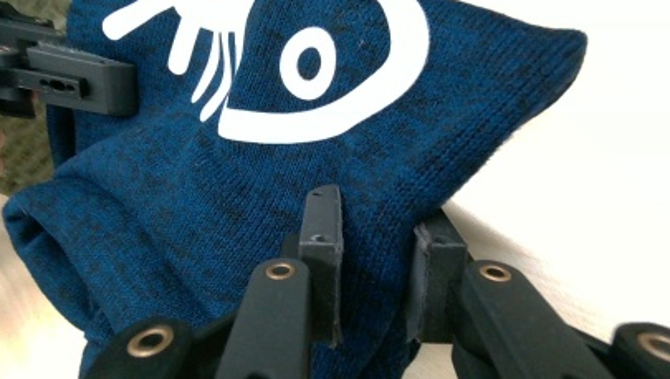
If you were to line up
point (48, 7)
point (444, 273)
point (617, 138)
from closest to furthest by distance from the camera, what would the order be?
point (444, 273) < point (617, 138) < point (48, 7)

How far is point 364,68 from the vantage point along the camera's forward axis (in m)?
0.113

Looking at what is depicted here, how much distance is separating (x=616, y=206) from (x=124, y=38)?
0.238m

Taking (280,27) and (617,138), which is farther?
(617,138)

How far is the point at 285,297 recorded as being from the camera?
6.0cm

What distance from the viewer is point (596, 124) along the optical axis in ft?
0.533

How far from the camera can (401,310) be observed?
91 mm

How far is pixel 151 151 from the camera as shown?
0.173 m

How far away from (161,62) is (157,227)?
0.266ft

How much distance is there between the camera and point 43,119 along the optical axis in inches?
10.78

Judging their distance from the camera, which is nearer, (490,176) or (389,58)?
(389,58)

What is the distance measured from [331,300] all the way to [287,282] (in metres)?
0.013

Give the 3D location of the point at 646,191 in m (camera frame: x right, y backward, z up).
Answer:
(0.125, -0.145, -0.001)

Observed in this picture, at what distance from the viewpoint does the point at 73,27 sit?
188mm

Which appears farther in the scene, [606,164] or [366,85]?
[606,164]

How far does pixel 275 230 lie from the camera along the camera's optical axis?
0.127 m

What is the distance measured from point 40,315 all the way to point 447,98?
302mm

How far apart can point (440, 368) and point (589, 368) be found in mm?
102

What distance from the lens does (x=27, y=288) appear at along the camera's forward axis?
26.3cm

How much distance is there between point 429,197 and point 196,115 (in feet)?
0.424

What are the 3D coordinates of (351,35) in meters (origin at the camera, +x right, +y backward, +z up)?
(0.005, -0.117, 0.050)

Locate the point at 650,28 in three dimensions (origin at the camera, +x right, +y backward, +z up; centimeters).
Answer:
(15.0, -17.1, 7.6)

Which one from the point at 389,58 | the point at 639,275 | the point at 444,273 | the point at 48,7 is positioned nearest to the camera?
the point at 444,273
